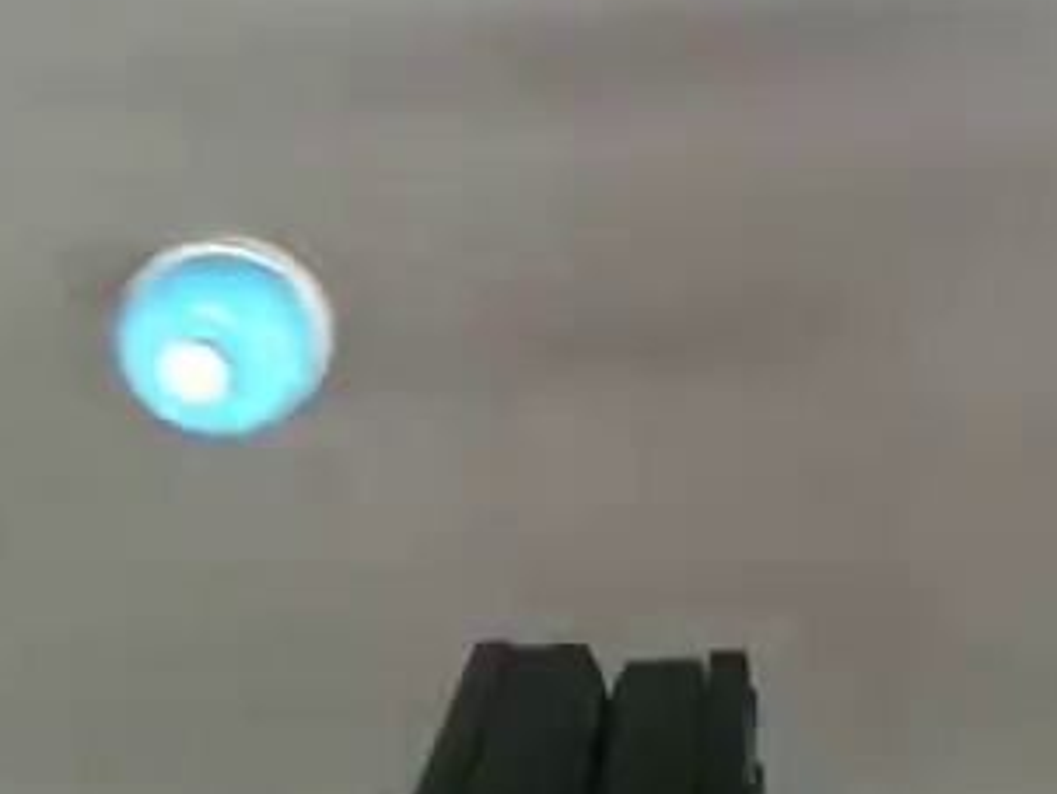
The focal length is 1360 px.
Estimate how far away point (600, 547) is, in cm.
47.2
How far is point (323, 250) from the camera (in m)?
0.436
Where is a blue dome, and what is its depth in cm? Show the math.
Location: (222, 323)
Endpoints: (117, 337), (330, 337)
Apparent size = 330 − 117 = 213 px
Physical size ≈ 6.4 cm
Depth = focal length × physical size ÷ apparent size = 1360 × 6.4 ÷ 213 = 40.9 cm
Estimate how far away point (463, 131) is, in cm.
42.4
